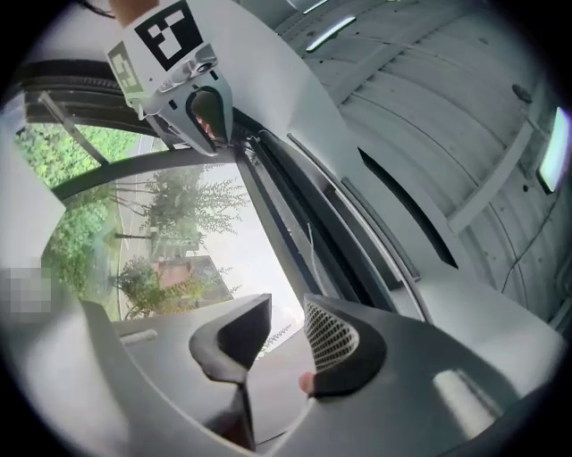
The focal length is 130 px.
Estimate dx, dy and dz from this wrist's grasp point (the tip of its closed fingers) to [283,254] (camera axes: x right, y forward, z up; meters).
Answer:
(0.004, 0.136, 0.005)

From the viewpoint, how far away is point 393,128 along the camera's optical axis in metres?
0.838

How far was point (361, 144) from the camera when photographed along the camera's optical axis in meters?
0.881

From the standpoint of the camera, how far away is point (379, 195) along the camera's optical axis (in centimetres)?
71.4

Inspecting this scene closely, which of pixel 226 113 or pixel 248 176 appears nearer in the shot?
pixel 226 113

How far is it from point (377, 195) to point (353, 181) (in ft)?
0.598

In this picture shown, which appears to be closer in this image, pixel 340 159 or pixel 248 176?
pixel 248 176

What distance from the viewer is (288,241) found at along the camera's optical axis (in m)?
0.242

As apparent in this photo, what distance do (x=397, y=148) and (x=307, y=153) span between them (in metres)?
1.064

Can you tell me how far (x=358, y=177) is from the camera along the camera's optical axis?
79.7 centimetres

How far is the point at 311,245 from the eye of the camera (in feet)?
0.715

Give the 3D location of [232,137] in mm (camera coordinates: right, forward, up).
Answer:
(-155, 339, 272)

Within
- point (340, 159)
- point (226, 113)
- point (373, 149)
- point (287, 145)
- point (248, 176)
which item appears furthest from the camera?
point (373, 149)

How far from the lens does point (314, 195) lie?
0.820 feet

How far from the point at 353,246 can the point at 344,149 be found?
2.049 feet

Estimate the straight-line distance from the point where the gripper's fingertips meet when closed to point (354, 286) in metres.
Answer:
0.137

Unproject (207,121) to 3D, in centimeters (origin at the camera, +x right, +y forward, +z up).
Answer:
(-11.8, 15.6, 16.3)

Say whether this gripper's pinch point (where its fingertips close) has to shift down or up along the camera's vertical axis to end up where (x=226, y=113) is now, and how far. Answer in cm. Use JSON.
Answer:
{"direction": "up", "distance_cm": 21.5}

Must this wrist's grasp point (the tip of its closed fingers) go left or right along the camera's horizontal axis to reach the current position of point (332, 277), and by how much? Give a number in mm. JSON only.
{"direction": "right", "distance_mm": 79}

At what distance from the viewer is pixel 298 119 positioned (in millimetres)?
393

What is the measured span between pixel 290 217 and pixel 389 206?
74.6 centimetres

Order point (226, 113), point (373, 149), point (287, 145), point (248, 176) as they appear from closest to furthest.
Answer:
point (226, 113) → point (248, 176) → point (287, 145) → point (373, 149)

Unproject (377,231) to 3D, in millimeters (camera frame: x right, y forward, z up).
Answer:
(204, 265, -6)

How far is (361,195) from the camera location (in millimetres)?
777

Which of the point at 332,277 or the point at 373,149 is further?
the point at 373,149

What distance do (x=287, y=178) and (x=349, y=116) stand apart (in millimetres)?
1528

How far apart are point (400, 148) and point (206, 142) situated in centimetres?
137.2
